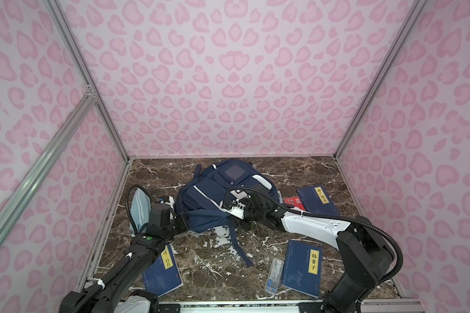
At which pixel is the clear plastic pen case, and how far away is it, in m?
(276, 268), 0.847 m
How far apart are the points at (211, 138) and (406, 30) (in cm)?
86.2
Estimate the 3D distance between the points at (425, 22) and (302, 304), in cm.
102.8
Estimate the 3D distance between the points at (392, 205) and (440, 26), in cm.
61.9
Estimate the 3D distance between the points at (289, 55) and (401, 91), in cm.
44.1
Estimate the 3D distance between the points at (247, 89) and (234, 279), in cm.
78.6
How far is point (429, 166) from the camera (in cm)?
73.8
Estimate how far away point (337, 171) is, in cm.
115.9
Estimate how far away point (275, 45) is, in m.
0.848
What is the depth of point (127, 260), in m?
0.536
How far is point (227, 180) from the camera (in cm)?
107.4
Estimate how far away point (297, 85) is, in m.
0.968
